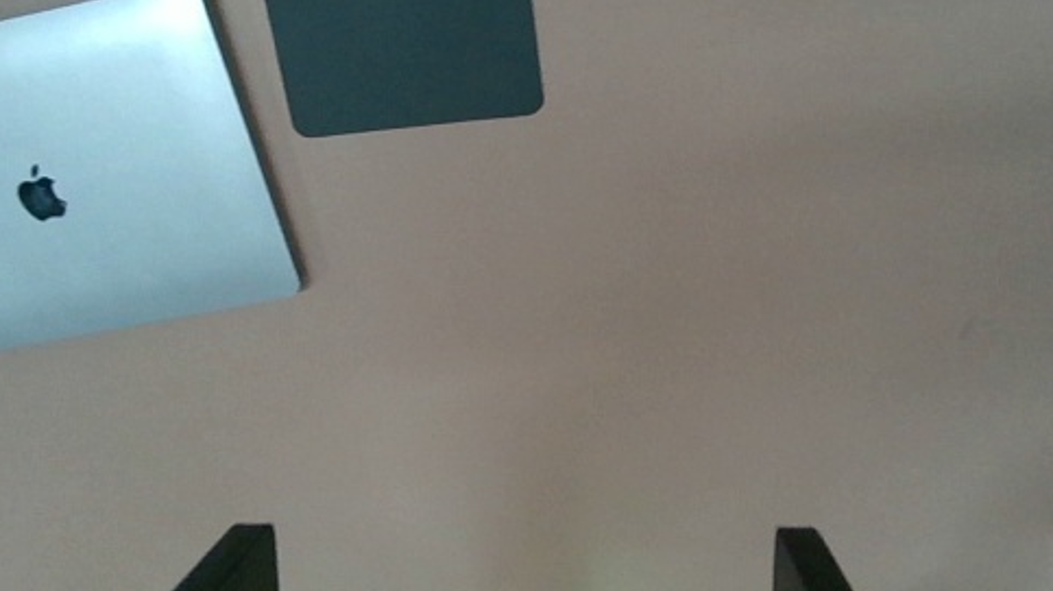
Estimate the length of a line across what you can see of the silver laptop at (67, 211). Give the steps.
Physical span ≈ 21.4 cm
Edges: (24, 17), (94, 330)
Span in the image = √((94 - 24)² + (330 - 17)²) = 321 px
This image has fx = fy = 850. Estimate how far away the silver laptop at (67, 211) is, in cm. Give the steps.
Depth = focal length × physical span / span in the image = 850 × 21.4 / 321 = 56.7 cm
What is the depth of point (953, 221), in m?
0.56
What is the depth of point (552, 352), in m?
0.60
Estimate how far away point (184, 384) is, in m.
0.62
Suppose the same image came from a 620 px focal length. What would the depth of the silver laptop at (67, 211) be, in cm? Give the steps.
Depth = focal length × physical span / span in the image = 620 × 21.4 / 321 = 41.3 cm
